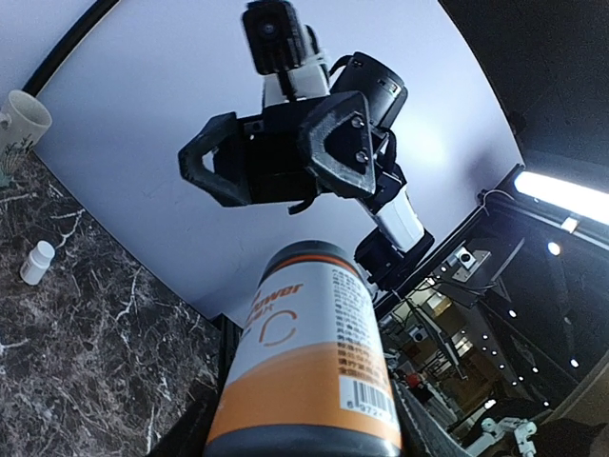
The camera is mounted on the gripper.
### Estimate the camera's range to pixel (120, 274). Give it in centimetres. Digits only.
55.0

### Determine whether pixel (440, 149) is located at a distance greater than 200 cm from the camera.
no

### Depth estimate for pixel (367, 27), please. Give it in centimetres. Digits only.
62.8

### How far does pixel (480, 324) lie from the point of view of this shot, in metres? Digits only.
4.937

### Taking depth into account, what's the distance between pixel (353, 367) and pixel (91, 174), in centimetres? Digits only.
74.6

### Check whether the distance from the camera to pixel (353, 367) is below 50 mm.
no

